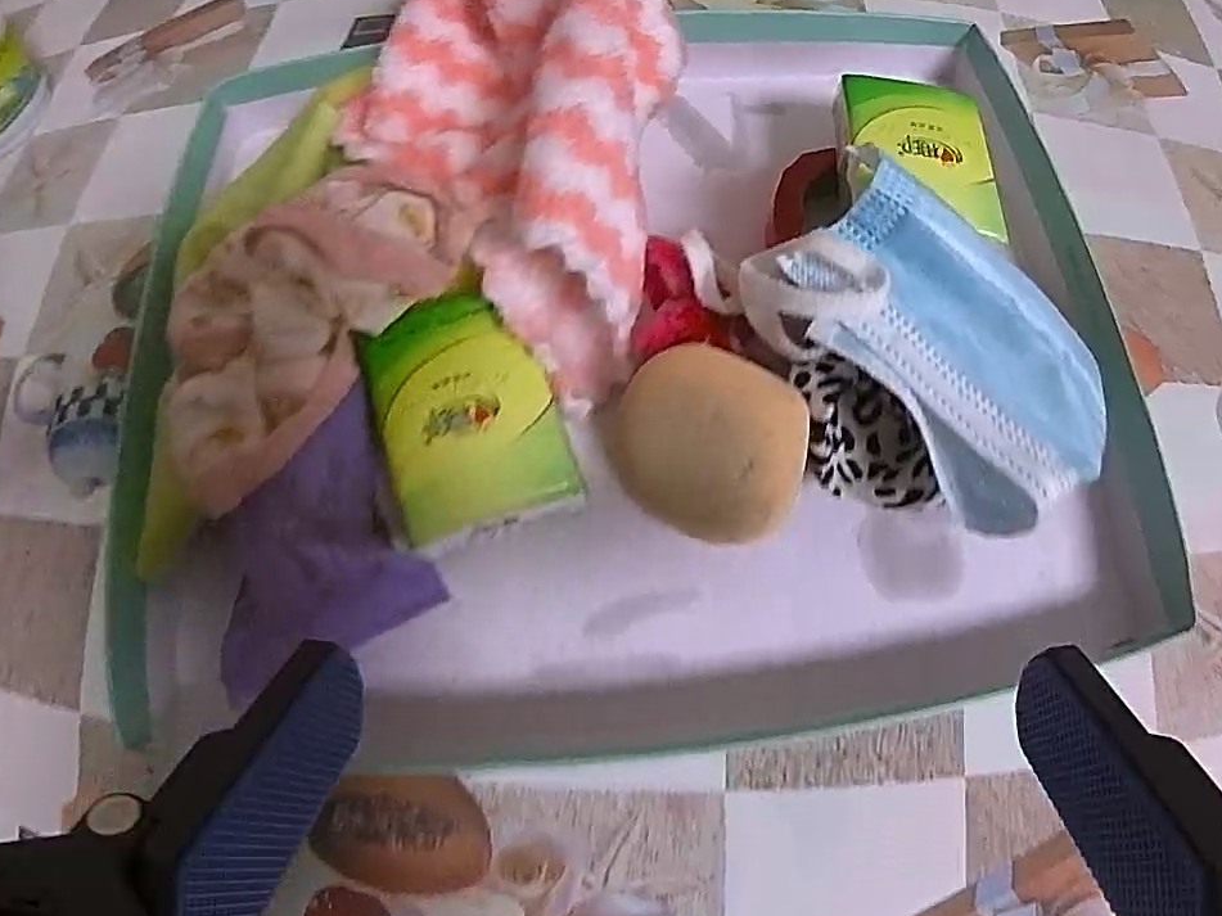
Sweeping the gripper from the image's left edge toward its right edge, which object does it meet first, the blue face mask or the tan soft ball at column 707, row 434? the tan soft ball
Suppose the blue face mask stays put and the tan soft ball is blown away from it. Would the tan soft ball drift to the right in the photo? no
